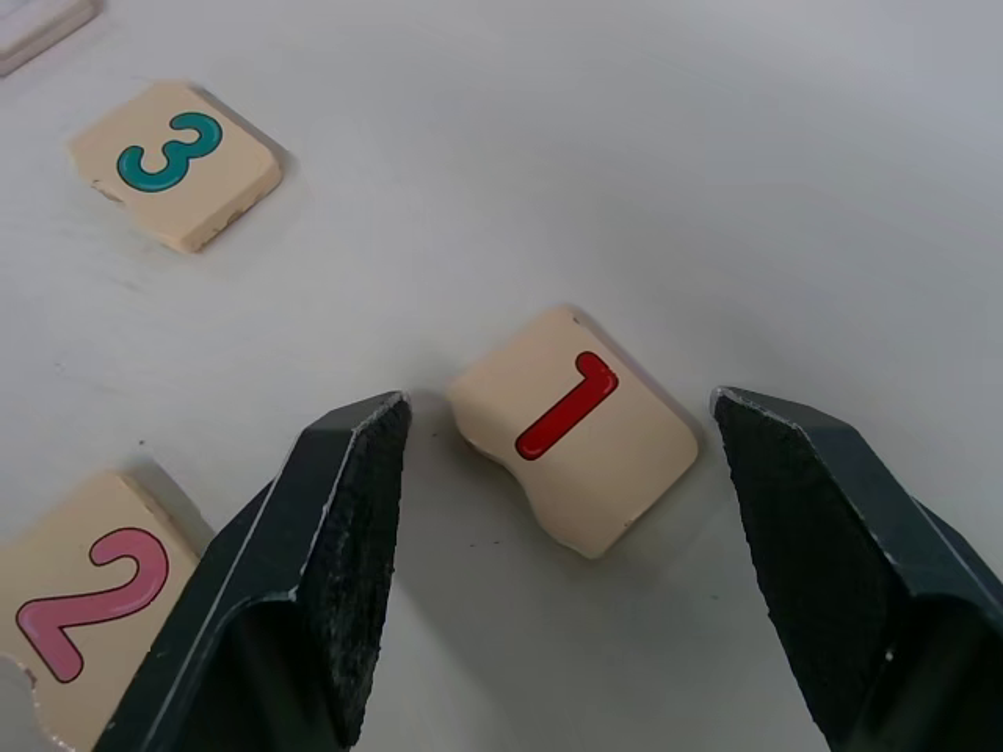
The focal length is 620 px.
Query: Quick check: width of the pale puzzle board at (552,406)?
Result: around 1.4 inches
